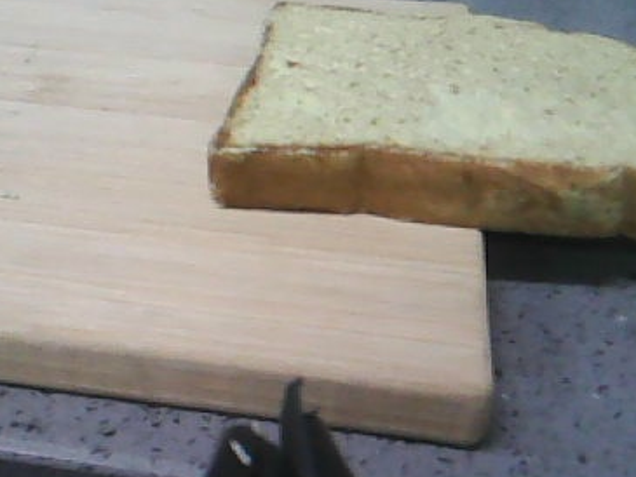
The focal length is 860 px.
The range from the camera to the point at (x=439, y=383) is 0.179 metres.
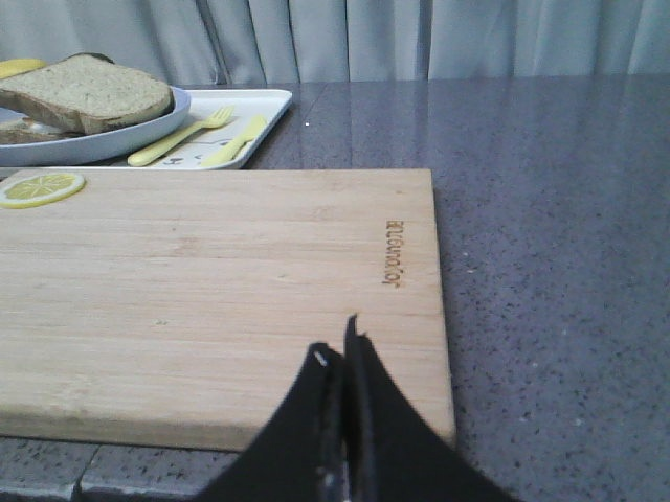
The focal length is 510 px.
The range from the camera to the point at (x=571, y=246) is 0.303 metres.
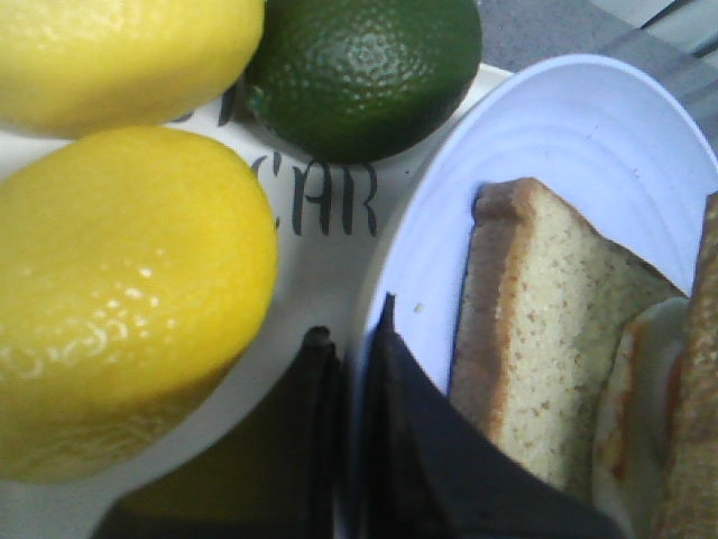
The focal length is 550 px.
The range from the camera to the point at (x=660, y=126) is 0.208 metres.
